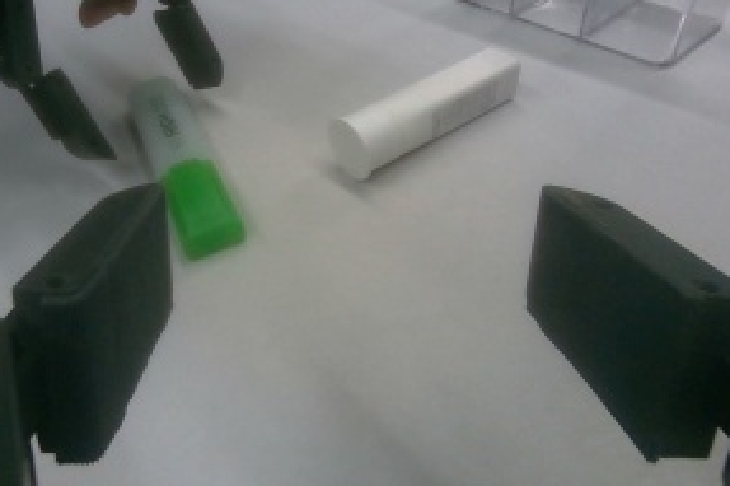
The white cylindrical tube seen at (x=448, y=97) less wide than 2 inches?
yes
